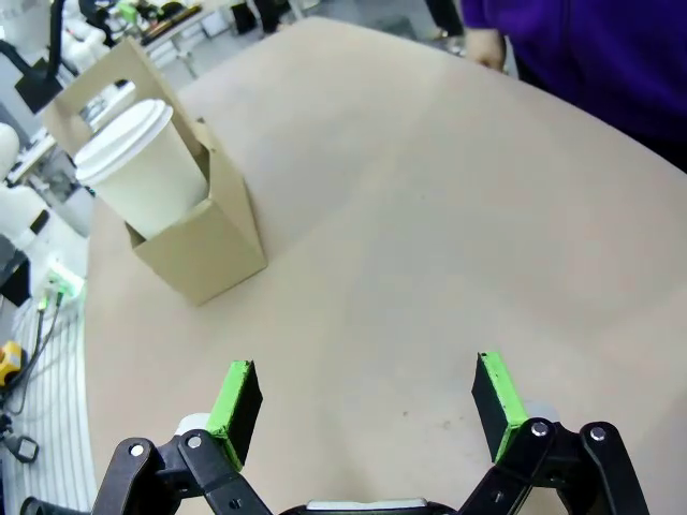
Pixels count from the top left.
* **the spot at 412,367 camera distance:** 25.1cm.
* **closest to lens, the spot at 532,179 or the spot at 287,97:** The spot at 532,179.
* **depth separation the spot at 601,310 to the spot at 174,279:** 9.8cm.
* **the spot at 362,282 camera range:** 30.6cm.
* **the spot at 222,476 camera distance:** 8.1cm.
